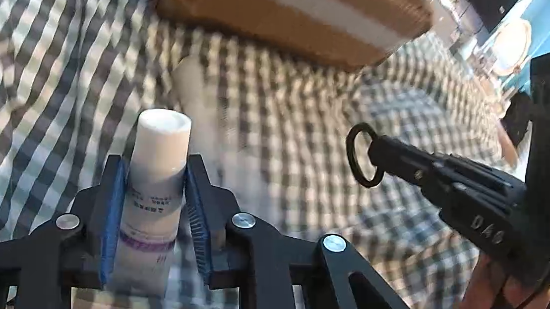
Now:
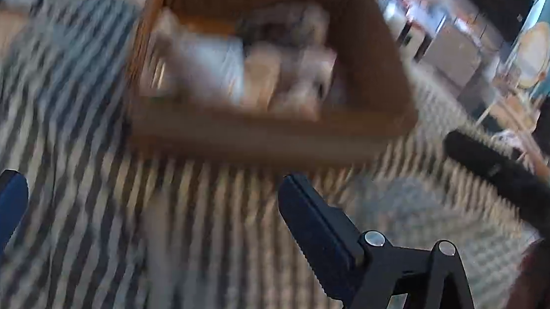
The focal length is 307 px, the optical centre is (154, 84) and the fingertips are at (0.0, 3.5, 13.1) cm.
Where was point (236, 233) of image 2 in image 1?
[270, 103]
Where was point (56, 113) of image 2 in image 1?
out of view
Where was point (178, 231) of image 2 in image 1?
[214, 92]
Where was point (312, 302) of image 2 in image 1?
[343, 188]
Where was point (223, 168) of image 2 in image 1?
[249, 44]
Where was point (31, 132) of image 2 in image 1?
out of view
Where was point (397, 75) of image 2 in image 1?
out of view
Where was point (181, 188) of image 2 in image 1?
[211, 54]
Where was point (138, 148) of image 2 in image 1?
[165, 11]
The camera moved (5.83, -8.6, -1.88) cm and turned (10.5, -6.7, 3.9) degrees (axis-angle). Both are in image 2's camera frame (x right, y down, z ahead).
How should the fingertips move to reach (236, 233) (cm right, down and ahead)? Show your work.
Match in image 1: (270, 103)
Lens distortion: significant, but it mostly cancels in the depth
Without the rotation = (270, 103) rotated by (-10.5, 6.7, -3.9) degrees = (320, 153)
Disparity in x = 320 - 236 = 84 px
Pixels from centre = 320 - 154 = 166 px
Depth = (focal length · move right - pixels from centre · move ahead) / disparity = (307 · 5.83 - 166 · (-1.88)) / 84 = (1789.81 - (-312.08)) / 84 = 2101.89 / 84 = 25.0 cm
Right of the camera ≈ 7.5 cm
Down from the camera ≈ 13.7 cm
From the fingertips = (right, down, depth) - fingertips = (7.5, 13.7, 25.0) - (0.0, 3.5, 13.1) = (7.5, 10.2, 11.9) cm
Between the fingers? no
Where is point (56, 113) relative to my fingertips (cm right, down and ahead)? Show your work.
Match in image 1: out of view, so can't triangulate
Estimated depth ≈ 29.9 cm
Right of the camera ≈ -9.9 cm
Down from the camera ≈ 2.9 cm
From the fingertips = (right, down, depth) - fingertips = (-9.9, 2.9, 29.9) - (0.0, 3.5, 13.1) = (-9.9, -0.6, 16.8) cm
Between the fingers? no
